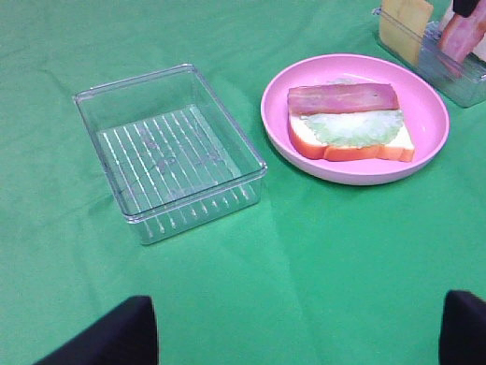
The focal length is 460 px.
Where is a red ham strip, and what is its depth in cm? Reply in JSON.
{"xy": [327, 98], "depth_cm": 53.0}
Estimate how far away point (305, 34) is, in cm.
67.5
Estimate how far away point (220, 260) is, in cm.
41.8
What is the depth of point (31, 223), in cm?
43.4
